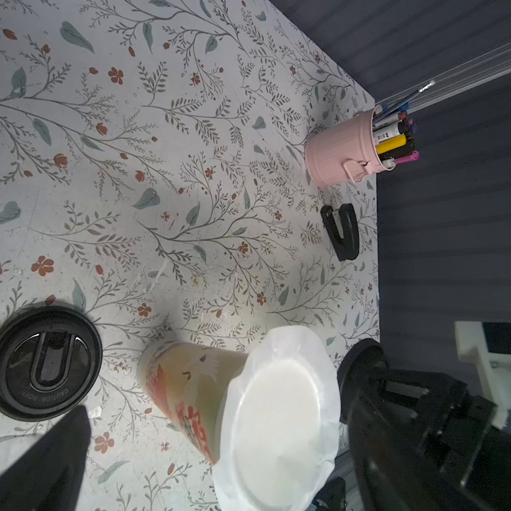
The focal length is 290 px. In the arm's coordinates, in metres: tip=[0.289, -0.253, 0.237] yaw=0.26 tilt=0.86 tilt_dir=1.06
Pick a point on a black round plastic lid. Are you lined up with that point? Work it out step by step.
Black round plastic lid: at (45, 355)
Where the gripper would land if it went straight down: (72, 339)
Gap right in the image ≈ -0.020 m
Gap up in the image ≈ -0.010 m
Image right, in the arm's axes = (cos(yaw), sin(yaw)) = (cos(0.26), sin(0.26)) = (0.966, 0.257)
Image up, in the arm's axes = (-sin(yaw), cos(yaw)) = (-0.257, 0.966)
Move = gap right · image right + gap up · image up = -0.020 · (0.966, 0.257) + (-0.010) · (-0.257, 0.966) = (-0.017, -0.015) m
New position = tip + move = (0.289, -0.253) + (-0.017, -0.015) = (0.272, -0.268) m
Distance to move = √((-0.017)² + (-0.015)²) = 0.023 m
Lined up (within 0.02 m)? 0.023 ≥ 0.02, so no
